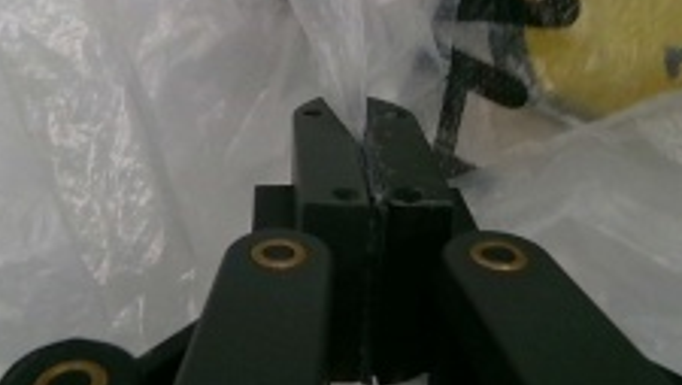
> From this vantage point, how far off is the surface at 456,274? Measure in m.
About 0.075 m
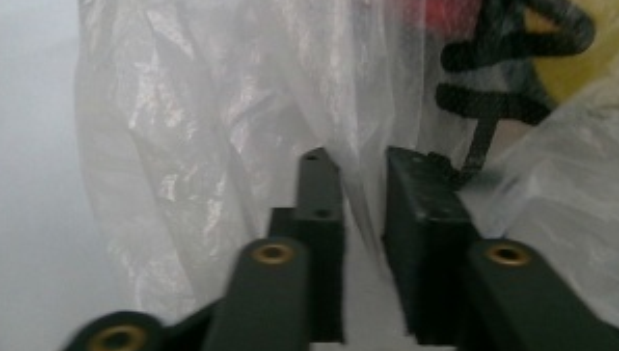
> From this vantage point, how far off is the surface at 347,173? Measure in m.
About 0.106 m
